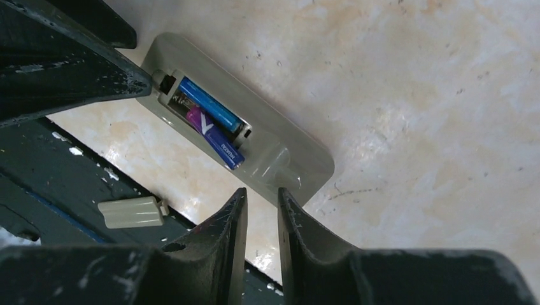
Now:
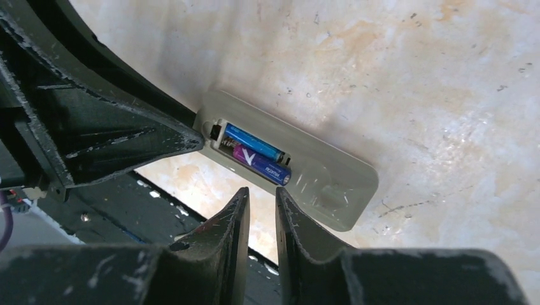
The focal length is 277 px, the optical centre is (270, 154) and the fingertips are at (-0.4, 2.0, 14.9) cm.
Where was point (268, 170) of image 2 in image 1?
[224, 148]
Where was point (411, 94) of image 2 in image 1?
[382, 82]
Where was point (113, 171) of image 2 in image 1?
[19, 114]
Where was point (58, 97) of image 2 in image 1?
out of view
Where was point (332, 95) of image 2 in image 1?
[304, 68]
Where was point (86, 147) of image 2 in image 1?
out of view
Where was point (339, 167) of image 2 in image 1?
[299, 149]
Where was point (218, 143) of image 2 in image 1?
[168, 98]
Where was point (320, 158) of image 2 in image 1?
[283, 135]
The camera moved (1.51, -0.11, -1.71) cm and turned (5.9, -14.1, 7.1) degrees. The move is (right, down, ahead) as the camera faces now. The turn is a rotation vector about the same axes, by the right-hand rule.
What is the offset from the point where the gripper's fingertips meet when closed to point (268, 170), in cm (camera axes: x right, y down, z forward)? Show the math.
Match in image 1: (224, 148)
Lens distortion: small
Corrected for the turn = (224, 148) rotated by (-5.9, 14.1, -7.1) degrees = (294, 178)
Disparity in x = 294 - 268 = 26 px
Pixels from centre = 294 - 270 = 24 px
Depth = (focal length * move right - pixels from centre * move ahead) / disparity = (277 * 1.51 - 24 * (-1.71)) / 26 = (418.27 - (-41.04)) / 26 = 459.31 / 26 = 17.7 cm
Right of the camera = (x - centre x) * depth / focal length = (268 - 270) * 17.7 / 277 = -0.1 cm
Down from the camera = (y - centre y) * depth / focal length = (170 - 154) * 17.7 / 277 = 1.0 cm
From the fingertips = (right, down, depth) - fingertips = (-0.1, 1.0, 17.7) - (-0.4, 2.0, 14.9) = (0.3, -1.0, 2.8) cm
Would the fingertips close on that exact spot? no
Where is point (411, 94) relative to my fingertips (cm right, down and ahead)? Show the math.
Match in image 1: (382, 82)
Lens distortion: small
Corrected for the turn = (382, 82) rotated by (-5.9, 14.1, -7.1) degrees = (458, 85)
Disparity in x = 458 - 411 = 47 px
Pixels from centre = 458 - 270 = 188 px
Depth = (focal length * move right - pixels from centre * move ahead) / disparity = (277 * 1.51 - 188 * (-1.71)) / 47 = (418.27 - (-321.48)) / 47 = 739.75 / 47 = 15.7 cm
Right of the camera = (x - centre x) * depth / focal length = (411 - 270) * 15.7 / 277 = 8.0 cm
Down from the camera = (y - centre y) * depth / focal length = (94 - 154) * 15.7 / 277 = -3.4 cm
From the fingertips = (right, down, depth) - fingertips = (8.0, -3.4, 15.7) - (-0.4, 2.0, 14.9) = (8.4, -5.4, 0.8) cm
Would the fingertips close on that exact spot? no
